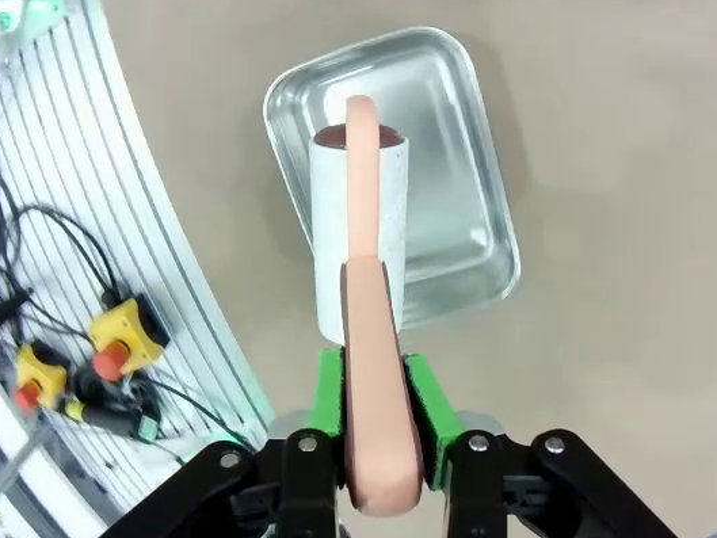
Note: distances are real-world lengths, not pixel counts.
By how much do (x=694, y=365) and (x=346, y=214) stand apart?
388 mm

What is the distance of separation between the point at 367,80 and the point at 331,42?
3.8 cm

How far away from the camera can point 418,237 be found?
366 millimetres

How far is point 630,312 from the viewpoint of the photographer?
0.37 metres

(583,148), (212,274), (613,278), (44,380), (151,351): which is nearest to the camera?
(583,148)

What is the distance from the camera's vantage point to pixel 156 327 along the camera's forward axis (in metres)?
0.60

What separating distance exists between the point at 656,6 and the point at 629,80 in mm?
63

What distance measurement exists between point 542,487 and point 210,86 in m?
0.34

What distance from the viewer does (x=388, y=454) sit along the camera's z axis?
4.25 inches

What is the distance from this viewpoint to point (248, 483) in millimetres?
101

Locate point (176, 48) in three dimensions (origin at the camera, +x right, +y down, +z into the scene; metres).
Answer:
(-0.140, -0.166, 0.331)

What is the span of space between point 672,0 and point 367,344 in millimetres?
336

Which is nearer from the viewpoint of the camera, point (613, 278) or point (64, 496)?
point (613, 278)

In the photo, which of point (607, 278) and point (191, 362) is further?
point (191, 362)

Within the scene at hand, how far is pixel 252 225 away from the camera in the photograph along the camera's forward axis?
380 millimetres

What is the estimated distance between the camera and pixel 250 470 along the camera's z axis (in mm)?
102

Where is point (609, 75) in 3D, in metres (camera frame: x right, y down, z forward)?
(0.177, -0.138, 0.299)

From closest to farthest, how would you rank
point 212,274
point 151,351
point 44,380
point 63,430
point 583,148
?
1. point 583,148
2. point 212,274
3. point 151,351
4. point 44,380
5. point 63,430

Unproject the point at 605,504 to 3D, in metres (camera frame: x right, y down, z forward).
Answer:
(0.050, 0.049, 0.084)

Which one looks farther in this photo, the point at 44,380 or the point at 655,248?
the point at 44,380

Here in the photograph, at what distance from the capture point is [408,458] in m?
0.11

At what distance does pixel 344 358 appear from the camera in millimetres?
148

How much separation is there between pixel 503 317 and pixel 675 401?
0.700 feet
